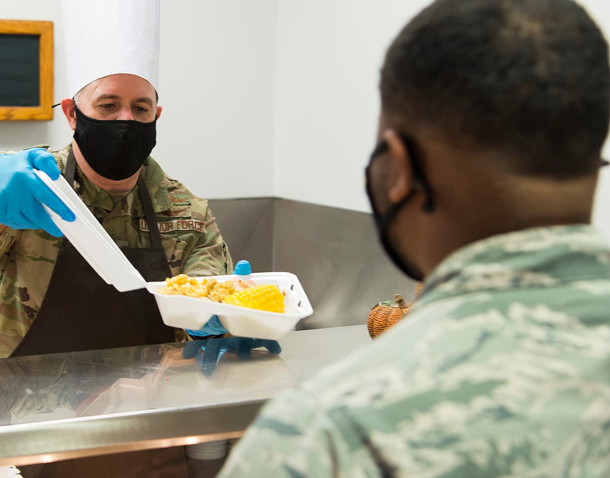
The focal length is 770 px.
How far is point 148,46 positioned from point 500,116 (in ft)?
5.76

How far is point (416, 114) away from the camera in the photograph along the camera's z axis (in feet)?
1.79

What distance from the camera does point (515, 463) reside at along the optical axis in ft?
1.51

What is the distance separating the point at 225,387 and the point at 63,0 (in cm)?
145

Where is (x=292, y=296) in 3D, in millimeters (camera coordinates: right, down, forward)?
(-25, 116, 1546)

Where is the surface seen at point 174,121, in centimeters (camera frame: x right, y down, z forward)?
(-50, -45, 295)

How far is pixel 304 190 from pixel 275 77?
0.52 meters

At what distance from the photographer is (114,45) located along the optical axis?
6.74ft

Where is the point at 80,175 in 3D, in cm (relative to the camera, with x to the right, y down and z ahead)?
(-61, -17, 210)

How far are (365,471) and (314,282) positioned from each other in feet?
7.91

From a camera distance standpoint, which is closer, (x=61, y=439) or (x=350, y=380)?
(x=350, y=380)

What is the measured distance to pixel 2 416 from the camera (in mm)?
1062

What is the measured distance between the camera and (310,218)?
2.87 meters

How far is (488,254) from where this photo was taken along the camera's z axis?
0.53m

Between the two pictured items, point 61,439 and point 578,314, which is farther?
point 61,439

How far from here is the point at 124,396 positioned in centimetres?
116

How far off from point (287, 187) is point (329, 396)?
2.63 metres

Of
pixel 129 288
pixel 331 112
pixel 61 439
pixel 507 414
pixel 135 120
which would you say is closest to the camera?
pixel 507 414

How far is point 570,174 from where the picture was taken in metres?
0.54

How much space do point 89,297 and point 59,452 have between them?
0.97 m

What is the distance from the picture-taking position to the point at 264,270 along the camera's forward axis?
3157mm

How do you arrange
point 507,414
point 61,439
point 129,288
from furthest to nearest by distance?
point 129,288 → point 61,439 → point 507,414
